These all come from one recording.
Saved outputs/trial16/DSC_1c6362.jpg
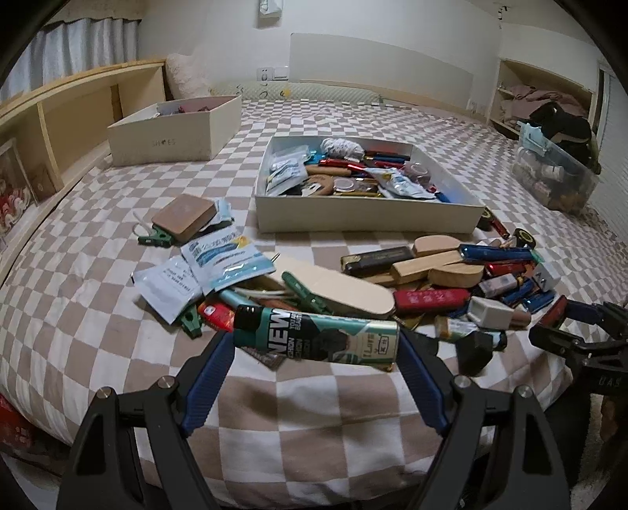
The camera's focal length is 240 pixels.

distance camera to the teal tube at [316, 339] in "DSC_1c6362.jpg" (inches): 4.2
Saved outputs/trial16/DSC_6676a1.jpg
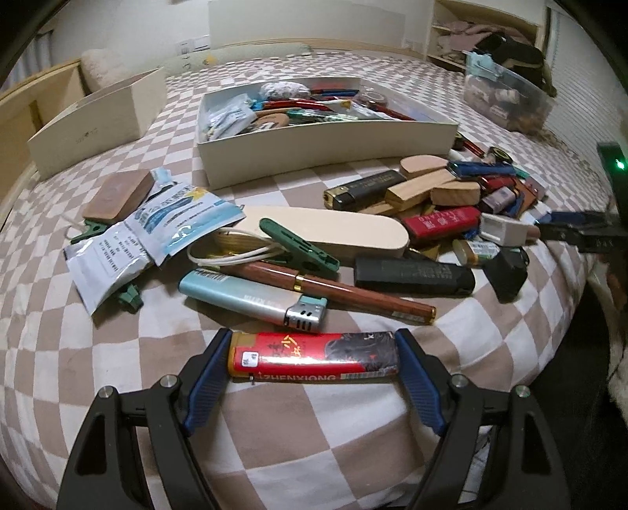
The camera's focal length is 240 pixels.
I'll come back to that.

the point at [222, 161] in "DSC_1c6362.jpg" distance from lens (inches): 17.7
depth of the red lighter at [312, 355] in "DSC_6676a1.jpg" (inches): 4.0
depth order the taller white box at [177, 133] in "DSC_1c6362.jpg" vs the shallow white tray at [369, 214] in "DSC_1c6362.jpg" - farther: taller white box
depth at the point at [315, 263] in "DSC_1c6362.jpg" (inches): 9.6
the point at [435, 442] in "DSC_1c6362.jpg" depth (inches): 4.7
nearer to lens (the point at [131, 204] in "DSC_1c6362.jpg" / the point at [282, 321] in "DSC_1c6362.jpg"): point at [282, 321] in "DSC_1c6362.jpg"
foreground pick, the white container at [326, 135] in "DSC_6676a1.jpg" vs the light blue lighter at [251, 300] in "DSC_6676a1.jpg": light blue lighter
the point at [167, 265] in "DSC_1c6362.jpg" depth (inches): 7.8
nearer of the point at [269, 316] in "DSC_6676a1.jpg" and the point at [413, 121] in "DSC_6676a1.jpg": point at [269, 316] in "DSC_6676a1.jpg"
